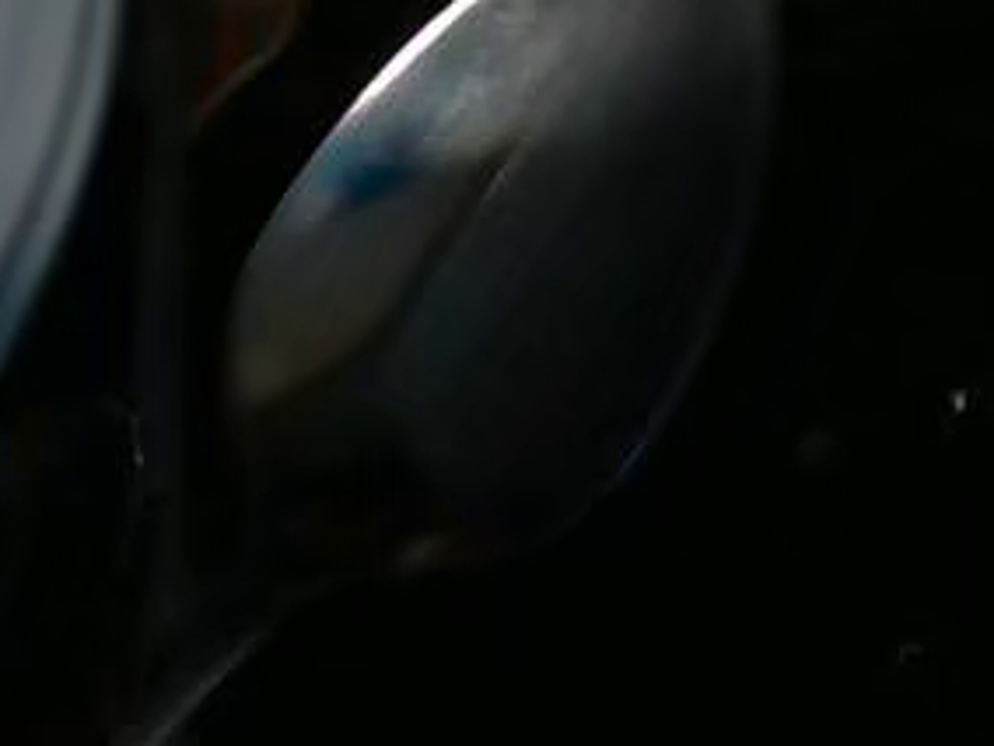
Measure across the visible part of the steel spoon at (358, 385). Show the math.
Actual size ≈ 3.6 cm
Edge pixels: (234, 308), (576, 521)
Apparent size = √((576 - 234)² + (521 - 308)²) = 403 px
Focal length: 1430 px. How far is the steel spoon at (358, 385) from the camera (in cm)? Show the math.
Depth = focal length · actual size / apparent size = 1430 · 3.6 / 403 = 12.8 cm
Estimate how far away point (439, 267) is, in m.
0.125
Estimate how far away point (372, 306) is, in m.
0.126
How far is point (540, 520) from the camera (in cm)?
12.3
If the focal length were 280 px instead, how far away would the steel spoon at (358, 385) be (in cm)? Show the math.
Depth = focal length · actual size / apparent size = 280 · 3.6 / 403 = 2.5 cm
